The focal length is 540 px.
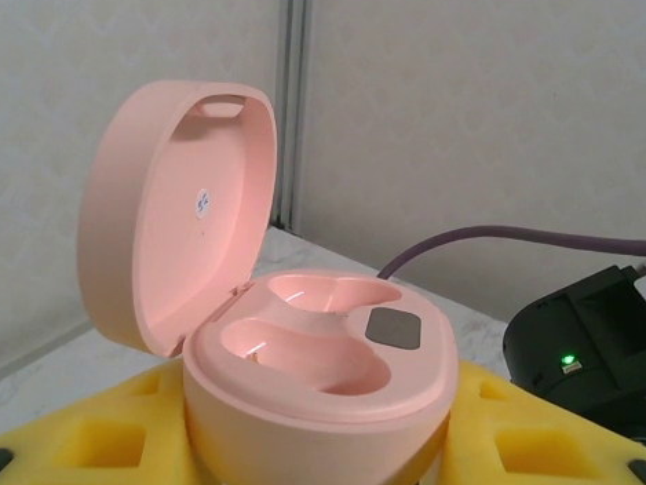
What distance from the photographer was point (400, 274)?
842 millimetres

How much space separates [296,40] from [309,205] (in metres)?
0.26

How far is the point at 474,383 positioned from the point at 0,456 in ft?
0.20

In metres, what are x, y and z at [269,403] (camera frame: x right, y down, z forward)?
(-0.006, 0.019, 0.063)

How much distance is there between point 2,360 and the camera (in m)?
0.56

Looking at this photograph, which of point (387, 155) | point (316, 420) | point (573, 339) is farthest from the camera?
point (387, 155)

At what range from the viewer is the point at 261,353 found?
3.28 inches

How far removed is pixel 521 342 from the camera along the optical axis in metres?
0.24

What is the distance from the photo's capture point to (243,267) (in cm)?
10.9

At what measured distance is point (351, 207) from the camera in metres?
0.85

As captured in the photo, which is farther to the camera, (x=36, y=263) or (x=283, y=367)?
(x=36, y=263)

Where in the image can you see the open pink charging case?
(318, 378)

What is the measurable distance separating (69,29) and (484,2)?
1.506 feet

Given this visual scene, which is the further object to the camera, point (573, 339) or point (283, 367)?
point (573, 339)

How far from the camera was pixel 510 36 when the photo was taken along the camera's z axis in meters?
0.63

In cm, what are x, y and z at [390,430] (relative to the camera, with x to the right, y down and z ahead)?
(0.8, 2.2, 6.3)

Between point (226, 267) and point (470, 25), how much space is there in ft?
2.09

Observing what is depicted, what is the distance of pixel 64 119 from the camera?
1.708 ft
